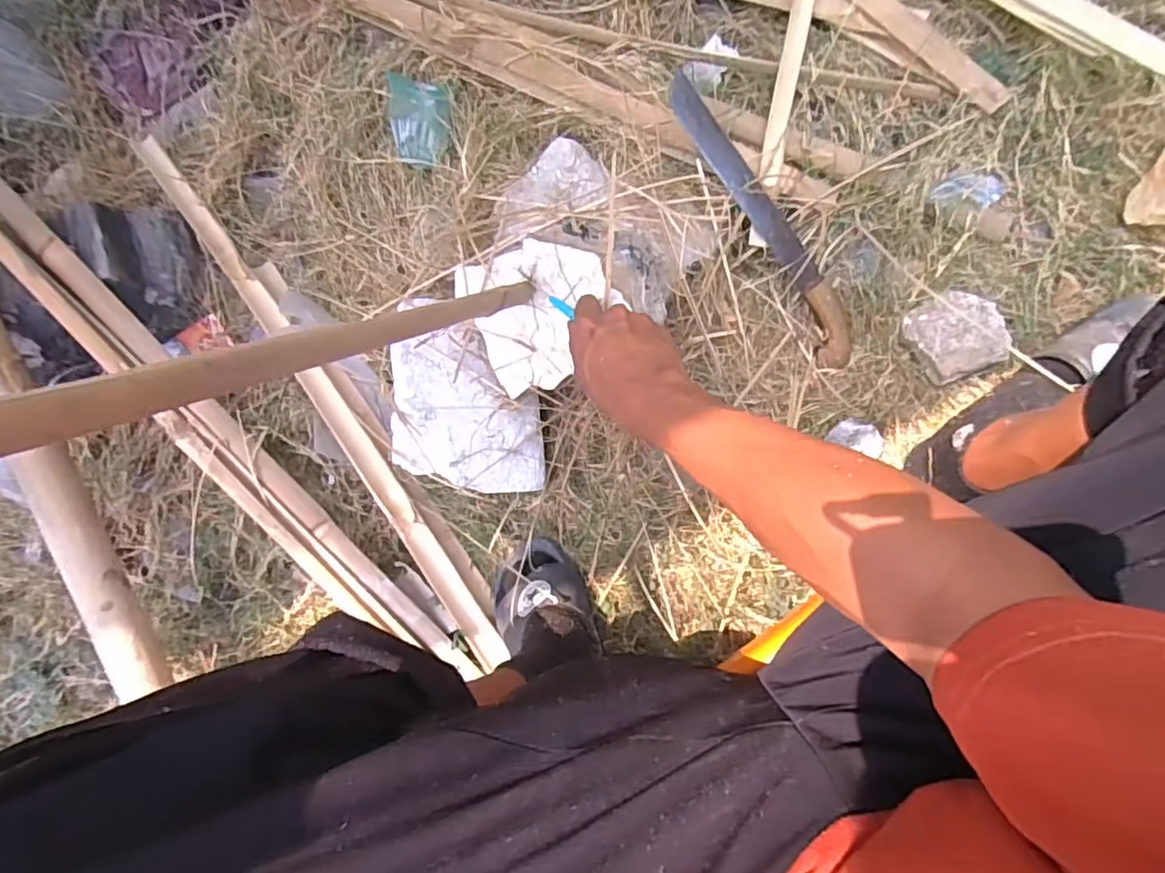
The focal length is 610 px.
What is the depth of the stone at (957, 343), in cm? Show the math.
Edges: (912, 351), (1002, 315)
Physical size ≈ 9.3 cm
Size in pixels = √((1002 − 912)² + (351 − 315)²) = 97 px
Distance = focal length × physical size / size in pixels = 610 × 9.3 / 97 = 58.5 cm
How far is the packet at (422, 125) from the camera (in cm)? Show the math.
Edges: (418, 80), (418, 167)
Physical size ≈ 9.3 cm
Size in pixels = 167 − 80 = 87 px
Distance = focal length × physical size / size in pixels = 610 × 9.3 / 87 = 65.2 cm
